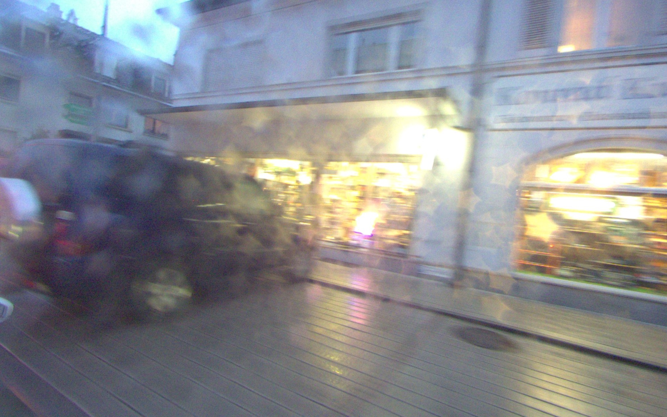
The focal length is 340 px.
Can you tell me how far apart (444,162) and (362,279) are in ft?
10.2

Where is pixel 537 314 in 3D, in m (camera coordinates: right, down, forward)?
(3.74, 1.71, 6.34)

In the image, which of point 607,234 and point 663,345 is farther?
point 607,234

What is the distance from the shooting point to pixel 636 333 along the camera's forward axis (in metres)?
5.12

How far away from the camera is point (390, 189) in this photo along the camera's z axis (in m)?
8.59

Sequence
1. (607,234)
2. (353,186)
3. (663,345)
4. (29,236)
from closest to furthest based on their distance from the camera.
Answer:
(29,236) < (663,345) < (607,234) < (353,186)

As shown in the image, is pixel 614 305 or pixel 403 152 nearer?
pixel 614 305

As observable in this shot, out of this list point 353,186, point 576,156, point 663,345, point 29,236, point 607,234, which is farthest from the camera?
point 353,186

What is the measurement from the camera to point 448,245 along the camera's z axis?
24.5 ft

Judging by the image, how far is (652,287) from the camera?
6.31 metres

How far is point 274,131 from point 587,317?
8310mm

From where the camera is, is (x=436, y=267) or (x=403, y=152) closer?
(x=436, y=267)

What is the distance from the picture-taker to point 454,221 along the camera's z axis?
7435 mm

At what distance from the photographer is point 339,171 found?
8.92m

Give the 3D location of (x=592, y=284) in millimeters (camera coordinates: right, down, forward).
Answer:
(4853, 1207, 6449)

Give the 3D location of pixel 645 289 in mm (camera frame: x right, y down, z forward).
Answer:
(6292, 1408, 6942)

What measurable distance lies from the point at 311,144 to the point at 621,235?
714 centimetres

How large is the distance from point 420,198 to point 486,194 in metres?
1.40

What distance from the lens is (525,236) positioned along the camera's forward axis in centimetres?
773

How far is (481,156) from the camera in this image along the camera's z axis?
7181 mm

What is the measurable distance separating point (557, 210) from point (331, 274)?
4936 millimetres

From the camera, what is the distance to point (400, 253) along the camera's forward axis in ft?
26.3

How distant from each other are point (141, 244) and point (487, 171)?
642cm
